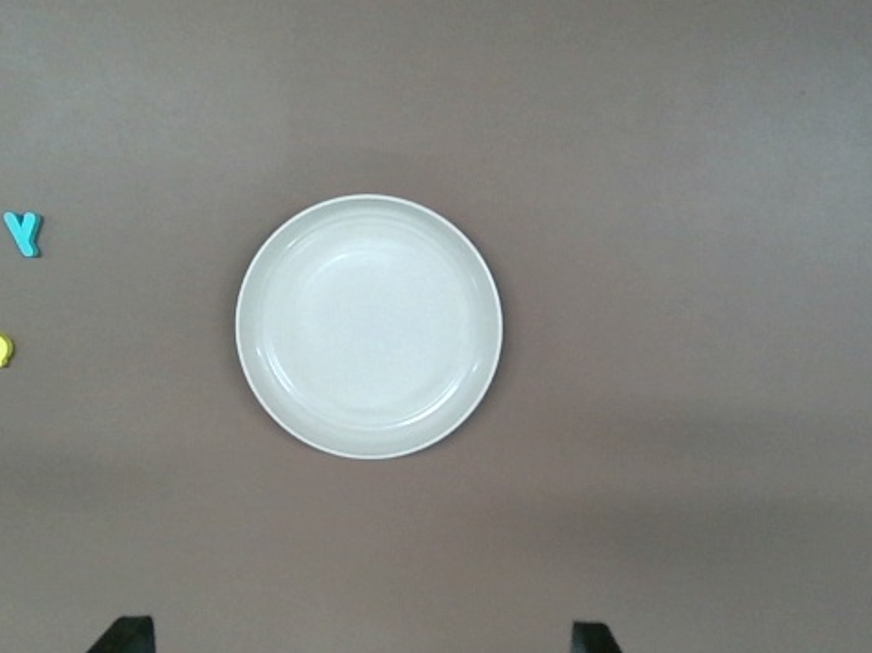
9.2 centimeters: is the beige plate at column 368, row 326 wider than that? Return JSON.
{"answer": true}
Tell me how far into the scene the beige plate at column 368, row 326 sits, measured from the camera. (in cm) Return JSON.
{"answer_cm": 54.8}
